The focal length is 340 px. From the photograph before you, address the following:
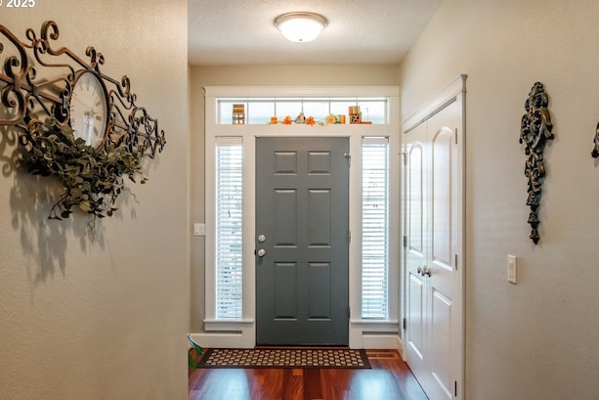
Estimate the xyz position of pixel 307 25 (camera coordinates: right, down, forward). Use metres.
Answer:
(0.06, -1.23, 2.42)

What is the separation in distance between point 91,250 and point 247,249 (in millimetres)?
2369

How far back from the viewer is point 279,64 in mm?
3302

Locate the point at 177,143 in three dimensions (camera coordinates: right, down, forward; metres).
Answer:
(-0.57, -0.26, 1.59)

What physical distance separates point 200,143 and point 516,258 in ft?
9.13

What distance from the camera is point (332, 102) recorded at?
133 inches

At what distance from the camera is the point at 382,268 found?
3.29 m

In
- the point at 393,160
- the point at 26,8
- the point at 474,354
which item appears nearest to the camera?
the point at 26,8

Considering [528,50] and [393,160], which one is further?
[393,160]

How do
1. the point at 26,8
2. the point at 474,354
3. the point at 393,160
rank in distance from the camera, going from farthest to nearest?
the point at 393,160, the point at 474,354, the point at 26,8

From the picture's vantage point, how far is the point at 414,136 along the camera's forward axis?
2830 millimetres

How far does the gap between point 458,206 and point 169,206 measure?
1564 millimetres

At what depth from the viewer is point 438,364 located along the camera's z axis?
2.26 m

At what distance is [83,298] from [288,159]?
8.18 feet

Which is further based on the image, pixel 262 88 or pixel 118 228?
pixel 262 88

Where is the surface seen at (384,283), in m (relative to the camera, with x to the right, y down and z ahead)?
(0.83, 0.81, 3.29)

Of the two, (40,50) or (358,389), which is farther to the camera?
(358,389)

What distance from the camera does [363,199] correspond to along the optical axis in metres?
3.27

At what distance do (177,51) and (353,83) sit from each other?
82.8 inches

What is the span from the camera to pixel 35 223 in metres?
0.73

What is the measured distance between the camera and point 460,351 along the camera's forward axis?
6.31ft

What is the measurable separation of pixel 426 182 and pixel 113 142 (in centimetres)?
213

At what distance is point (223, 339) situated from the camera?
10.8ft
